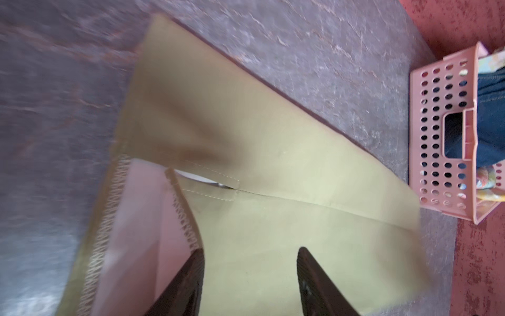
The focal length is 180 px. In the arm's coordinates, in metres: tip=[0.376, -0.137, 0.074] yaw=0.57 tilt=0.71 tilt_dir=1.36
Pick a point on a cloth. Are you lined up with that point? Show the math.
Cloth: at (204, 122)
Where the gripper would land if lowered vertically: (214, 223)
Error right in the image ≈ -0.008 m
Error up in the image ≈ 0.076 m
Image right, in the arm's axes = (cos(yaw), sin(yaw)) = (cos(0.57), sin(0.57)) = (0.842, 0.540)
Image up, in the arm's axes = (-sin(yaw), cos(yaw)) = (-0.540, 0.842)
Move = error right × image right + error up × image up = -0.008 × (0.842, 0.540) + 0.076 × (-0.540, 0.842) = (-0.048, 0.060) m
Target = tip + move = (0.376, -0.137) + (-0.048, 0.060) = (0.328, -0.077) m
Distance to move = √((-0.048)² + 0.060²) = 0.077 m
Lined up (within 0.02 m)? 0.077 ≥ 0.02, so no
